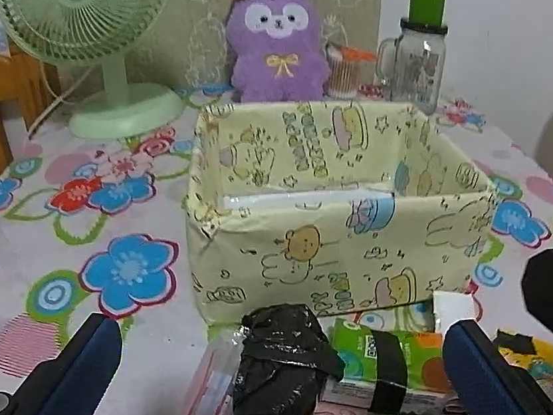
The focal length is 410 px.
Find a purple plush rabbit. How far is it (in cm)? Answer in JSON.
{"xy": [274, 27], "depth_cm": 53.3}
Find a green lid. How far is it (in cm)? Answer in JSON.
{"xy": [426, 6], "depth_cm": 50.2}
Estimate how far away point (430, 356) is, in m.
0.219
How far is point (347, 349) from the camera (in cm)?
22.1
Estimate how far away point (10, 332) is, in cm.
24.7
